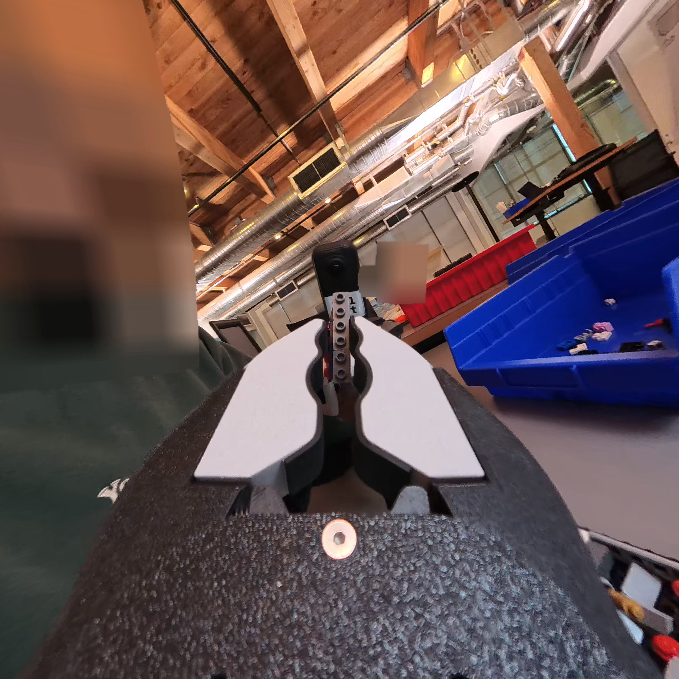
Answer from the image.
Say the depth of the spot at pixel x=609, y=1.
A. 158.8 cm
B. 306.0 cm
B

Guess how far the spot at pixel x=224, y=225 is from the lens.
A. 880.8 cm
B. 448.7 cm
B

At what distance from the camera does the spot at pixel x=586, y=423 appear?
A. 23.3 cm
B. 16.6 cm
A

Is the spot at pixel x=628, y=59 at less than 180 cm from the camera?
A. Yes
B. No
B

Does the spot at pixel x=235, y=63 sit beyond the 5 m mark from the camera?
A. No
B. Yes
A

